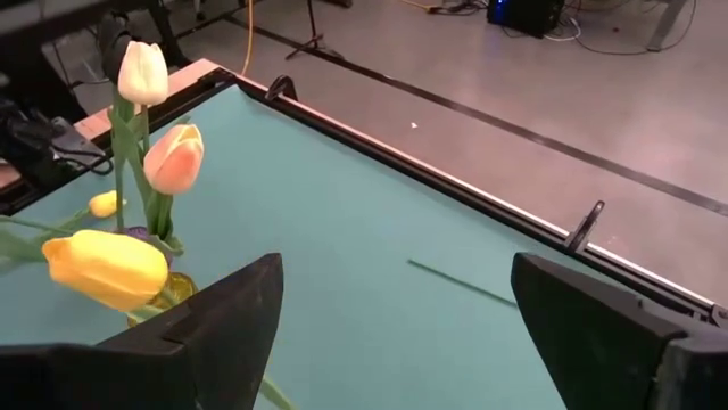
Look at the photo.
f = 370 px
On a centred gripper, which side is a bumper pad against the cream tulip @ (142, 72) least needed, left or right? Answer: right
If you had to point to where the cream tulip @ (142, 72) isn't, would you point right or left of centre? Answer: right
